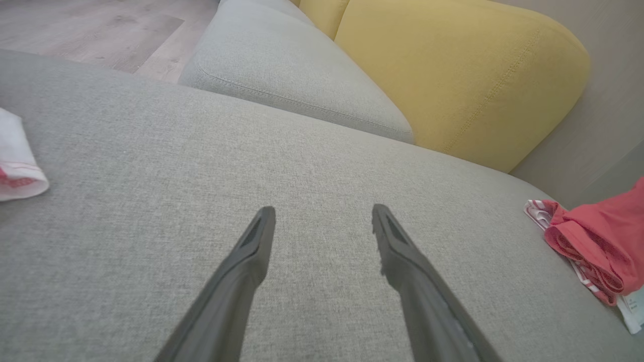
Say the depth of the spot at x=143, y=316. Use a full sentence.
The z-distance from the camera to the spot at x=143, y=316 is 10.8 cm.

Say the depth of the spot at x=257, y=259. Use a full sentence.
The z-distance from the camera to the spot at x=257, y=259 is 8.0 cm.

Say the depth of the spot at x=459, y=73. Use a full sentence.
The z-distance from the camera to the spot at x=459, y=73 is 60.2 cm.

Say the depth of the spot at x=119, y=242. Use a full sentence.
The z-distance from the camera to the spot at x=119, y=242 is 12.7 cm.

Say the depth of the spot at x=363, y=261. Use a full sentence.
The z-distance from the camera to the spot at x=363, y=261 is 17.6 cm.

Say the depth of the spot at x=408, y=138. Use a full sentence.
The z-distance from the camera to the spot at x=408, y=138 is 63.8 cm.

